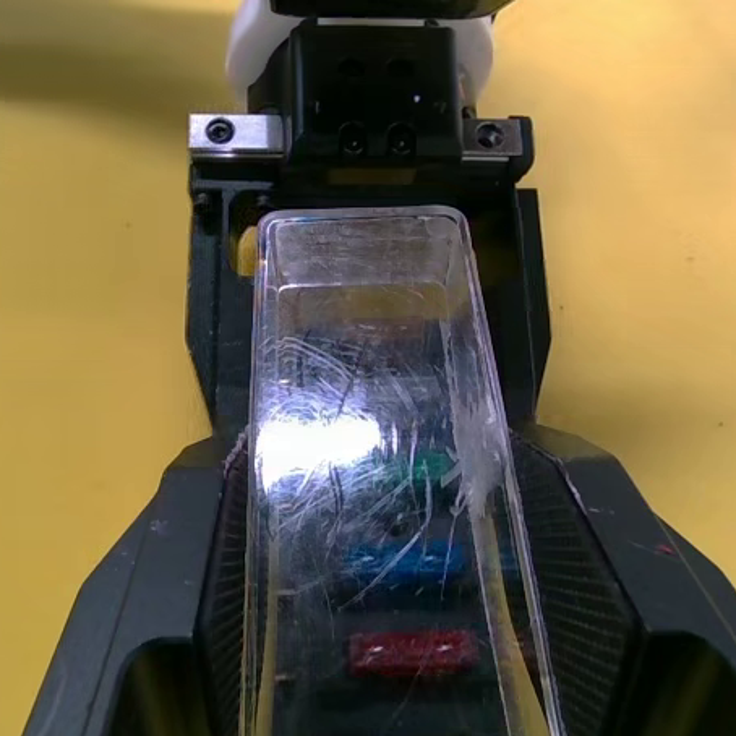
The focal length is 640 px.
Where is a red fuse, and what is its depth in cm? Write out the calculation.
Location: (443, 652)
Edge pixels: (349, 656), (477, 651)
Span in the image = sqrt((477 - 349)^2 + (656 - 651)^2) = 128 px
True span ≈ 1.6 cm
Distance = focal length * true span / span in the image = 640 * 1.6 / 128 = 8.0 cm
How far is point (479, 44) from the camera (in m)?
0.136
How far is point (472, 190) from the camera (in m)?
0.142
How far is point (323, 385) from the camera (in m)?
0.100
